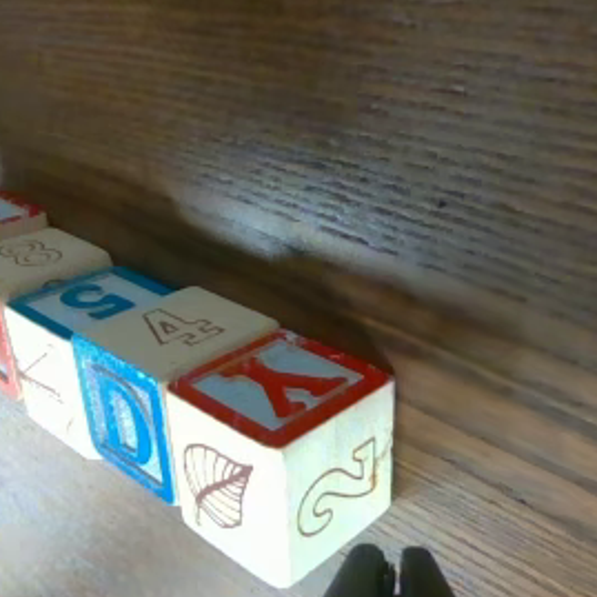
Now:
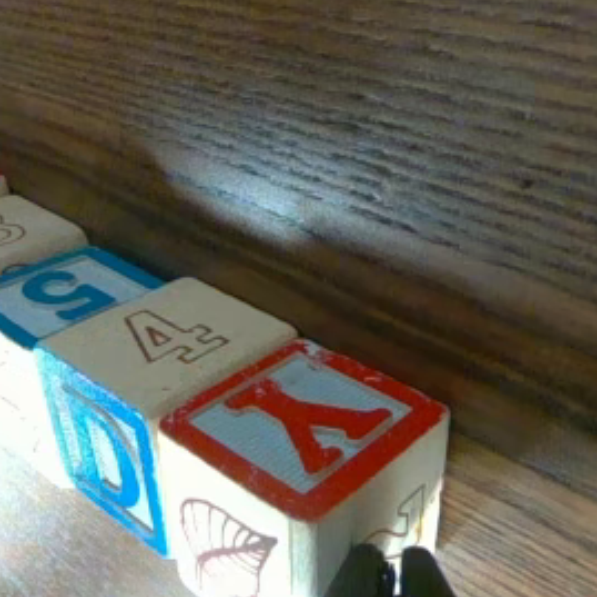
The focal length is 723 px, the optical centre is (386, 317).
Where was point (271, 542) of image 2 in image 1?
[249, 469]
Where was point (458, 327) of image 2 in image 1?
[400, 317]
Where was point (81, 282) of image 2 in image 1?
[107, 292]
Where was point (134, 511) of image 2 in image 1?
[147, 468]
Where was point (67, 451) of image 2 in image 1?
[94, 424]
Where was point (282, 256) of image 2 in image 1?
[269, 266]
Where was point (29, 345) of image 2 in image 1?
[67, 336]
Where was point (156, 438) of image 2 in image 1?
[165, 397]
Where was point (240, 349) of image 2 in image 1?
[233, 336]
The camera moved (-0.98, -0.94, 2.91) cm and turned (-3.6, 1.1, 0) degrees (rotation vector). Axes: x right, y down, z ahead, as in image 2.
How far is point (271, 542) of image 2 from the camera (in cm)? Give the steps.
Match in image 1: (249, 469)
Lens distortion: small
With the camera's turn undone = (249, 469) rotated by (3.6, -1.1, 0) degrees = (236, 423)
Parallax in y = 423 - 542 = -119 px
Pixels from centre = 423 - 317 = 106 px
Depth = (focal length * move down - pixels from centre * move ahead) / parallax = (723 * (-0.94) - 106 * 2.91) / (-119) = (-679.62 - 308.46) / (-119) = -988.08 / (-119) = 8.3 cm
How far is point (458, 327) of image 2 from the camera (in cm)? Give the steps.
Match in image 1: (400, 317)
Lens distortion: small
With the camera's turn undone = (400, 317) rotated by (3.6, -1.1, 0) degrees = (386, 272)
Parallax in x = 386 - 458 = -72 px
Pixels from centre = 386 - 386 = 0 px
Depth = (focal length * move right - pixels from centre * move ahead) / parallax = (723 * (-0.98) - 0 * 2.91) / (-72) = (-708.54 - 0) / (-72) = -708.54 / (-72) = 9.8 cm
